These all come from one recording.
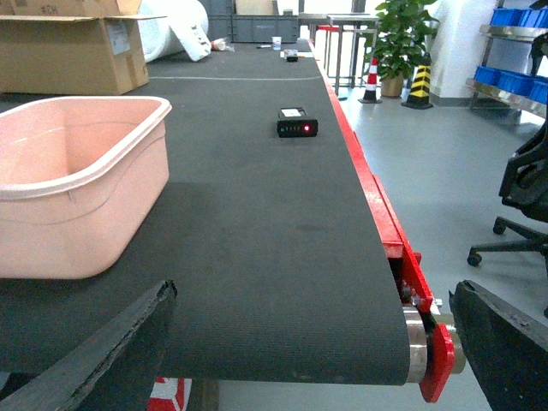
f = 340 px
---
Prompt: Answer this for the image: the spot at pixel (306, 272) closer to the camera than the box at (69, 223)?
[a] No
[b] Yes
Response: a

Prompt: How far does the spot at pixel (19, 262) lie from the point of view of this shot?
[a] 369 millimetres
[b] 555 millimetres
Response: a

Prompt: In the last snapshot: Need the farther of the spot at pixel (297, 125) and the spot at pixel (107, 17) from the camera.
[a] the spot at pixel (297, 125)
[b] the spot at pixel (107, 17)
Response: b

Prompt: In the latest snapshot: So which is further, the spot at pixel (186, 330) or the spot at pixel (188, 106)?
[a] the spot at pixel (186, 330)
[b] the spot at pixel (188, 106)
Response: b

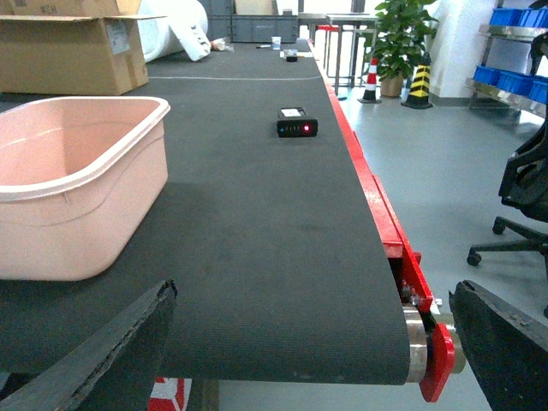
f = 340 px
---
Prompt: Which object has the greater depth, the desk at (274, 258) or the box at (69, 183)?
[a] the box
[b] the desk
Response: b

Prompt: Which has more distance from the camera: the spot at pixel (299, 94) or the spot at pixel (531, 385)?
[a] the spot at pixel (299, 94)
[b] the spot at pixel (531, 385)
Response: a

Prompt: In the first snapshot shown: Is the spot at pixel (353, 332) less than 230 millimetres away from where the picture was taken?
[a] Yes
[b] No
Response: b

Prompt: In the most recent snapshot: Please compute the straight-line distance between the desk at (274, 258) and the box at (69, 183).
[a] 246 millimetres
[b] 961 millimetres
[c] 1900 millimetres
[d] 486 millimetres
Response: a

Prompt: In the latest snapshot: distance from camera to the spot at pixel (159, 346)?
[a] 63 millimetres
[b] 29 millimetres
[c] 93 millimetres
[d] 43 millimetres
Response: c

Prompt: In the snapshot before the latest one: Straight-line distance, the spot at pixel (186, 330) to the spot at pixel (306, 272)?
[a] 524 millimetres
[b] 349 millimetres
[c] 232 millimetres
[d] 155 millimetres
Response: d

